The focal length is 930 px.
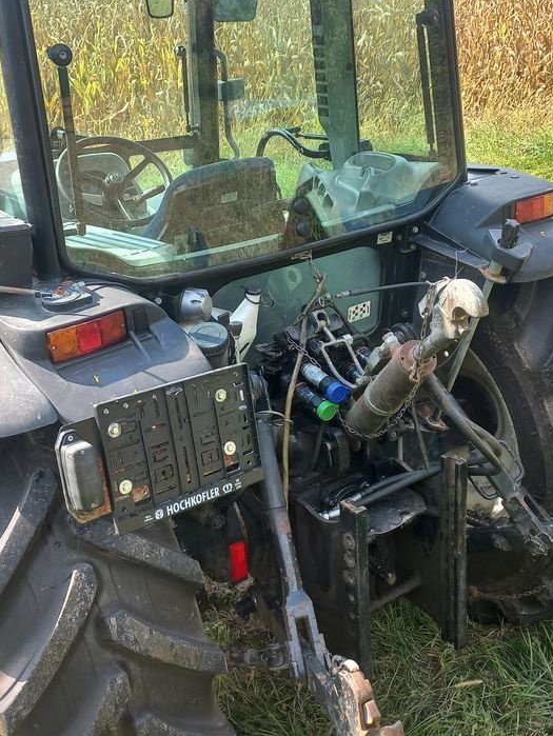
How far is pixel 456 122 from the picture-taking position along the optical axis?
8.67ft

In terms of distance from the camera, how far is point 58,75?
6.43 feet

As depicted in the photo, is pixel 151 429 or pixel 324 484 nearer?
pixel 151 429

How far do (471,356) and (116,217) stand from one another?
1.06 meters

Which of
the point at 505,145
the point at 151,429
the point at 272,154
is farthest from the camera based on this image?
the point at 505,145

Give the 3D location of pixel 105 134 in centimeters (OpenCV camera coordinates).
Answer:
(-40, -55, 215)

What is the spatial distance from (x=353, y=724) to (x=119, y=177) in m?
1.35

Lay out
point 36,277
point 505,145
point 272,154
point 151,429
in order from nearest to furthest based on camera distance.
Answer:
point 151,429 → point 36,277 → point 272,154 → point 505,145

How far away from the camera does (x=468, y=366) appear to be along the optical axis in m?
2.64

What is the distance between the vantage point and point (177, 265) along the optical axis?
2.23m

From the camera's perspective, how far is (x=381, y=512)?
91.9 inches

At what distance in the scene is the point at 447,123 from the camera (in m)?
2.65

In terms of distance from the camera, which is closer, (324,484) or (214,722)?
(214,722)

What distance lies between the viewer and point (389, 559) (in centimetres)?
251

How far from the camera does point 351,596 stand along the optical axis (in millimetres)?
2192

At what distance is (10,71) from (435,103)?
49.2 inches

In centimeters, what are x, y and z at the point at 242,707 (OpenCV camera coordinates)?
(-9, 93, 260)

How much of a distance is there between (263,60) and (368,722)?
165 cm

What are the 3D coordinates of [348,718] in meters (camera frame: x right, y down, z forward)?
(0.14, 0.70, 1.87)

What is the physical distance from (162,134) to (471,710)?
5.69 ft

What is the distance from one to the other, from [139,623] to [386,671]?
1.15m

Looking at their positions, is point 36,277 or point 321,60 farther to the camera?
point 321,60

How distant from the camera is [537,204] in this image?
259 centimetres
